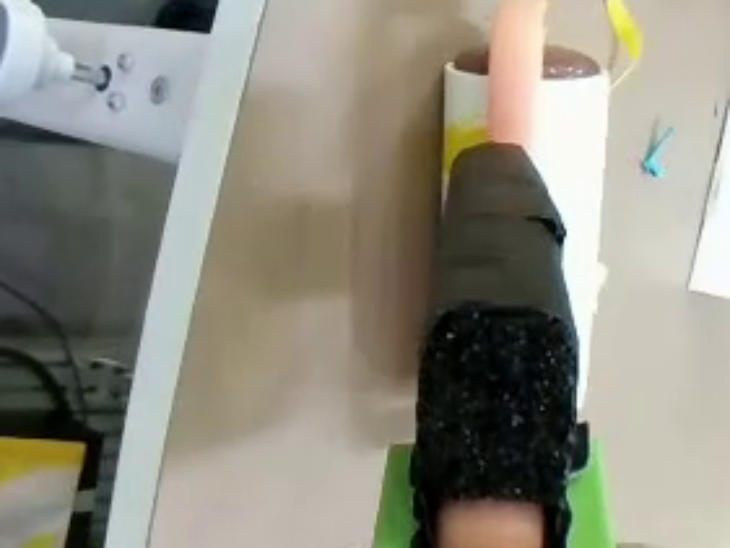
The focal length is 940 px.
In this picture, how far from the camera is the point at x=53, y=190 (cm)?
113.9 centimeters

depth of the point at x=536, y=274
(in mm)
122 millimeters

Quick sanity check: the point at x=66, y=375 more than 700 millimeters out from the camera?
yes

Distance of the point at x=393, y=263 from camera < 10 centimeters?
no

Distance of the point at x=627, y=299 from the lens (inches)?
16.4 inches

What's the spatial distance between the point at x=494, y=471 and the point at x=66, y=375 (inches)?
42.6 inches

